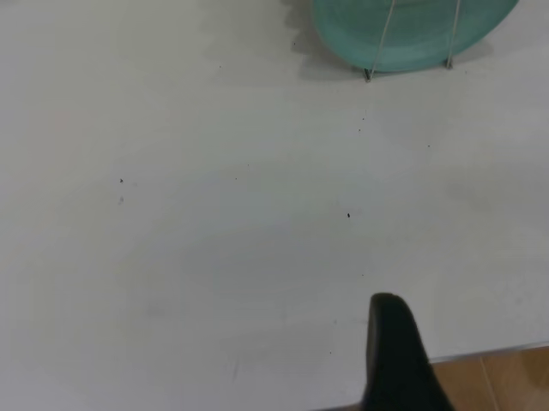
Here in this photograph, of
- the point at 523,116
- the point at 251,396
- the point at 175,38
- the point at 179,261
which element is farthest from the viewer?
the point at 175,38

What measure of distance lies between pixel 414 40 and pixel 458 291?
9.97 inches

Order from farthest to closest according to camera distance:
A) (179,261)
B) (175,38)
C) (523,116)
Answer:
(175,38) → (523,116) → (179,261)

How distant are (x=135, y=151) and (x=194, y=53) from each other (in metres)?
0.130

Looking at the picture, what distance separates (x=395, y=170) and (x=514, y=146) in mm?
113

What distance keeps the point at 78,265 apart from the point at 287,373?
0.203m

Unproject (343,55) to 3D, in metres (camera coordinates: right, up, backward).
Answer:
(0.062, 0.154, -0.516)

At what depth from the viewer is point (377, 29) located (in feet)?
1.706

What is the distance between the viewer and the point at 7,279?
0.456 metres

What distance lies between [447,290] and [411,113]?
0.590 feet

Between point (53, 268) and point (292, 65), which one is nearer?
point (53, 268)

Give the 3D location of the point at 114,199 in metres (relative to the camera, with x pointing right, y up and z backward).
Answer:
(-0.153, 0.011, -0.486)

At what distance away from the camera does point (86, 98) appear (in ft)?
1.763

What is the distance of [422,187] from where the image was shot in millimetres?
480

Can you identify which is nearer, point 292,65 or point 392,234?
point 392,234

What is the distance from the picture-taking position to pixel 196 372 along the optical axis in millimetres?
417

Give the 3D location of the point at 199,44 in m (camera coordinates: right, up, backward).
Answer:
(-0.086, 0.180, -0.564)

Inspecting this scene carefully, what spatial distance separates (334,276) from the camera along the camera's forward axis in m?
0.447

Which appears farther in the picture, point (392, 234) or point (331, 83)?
point (331, 83)

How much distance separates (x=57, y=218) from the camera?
0.480m

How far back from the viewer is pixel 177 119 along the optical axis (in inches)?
20.56

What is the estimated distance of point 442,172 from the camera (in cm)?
48.6

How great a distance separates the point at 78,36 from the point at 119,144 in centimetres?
15.3
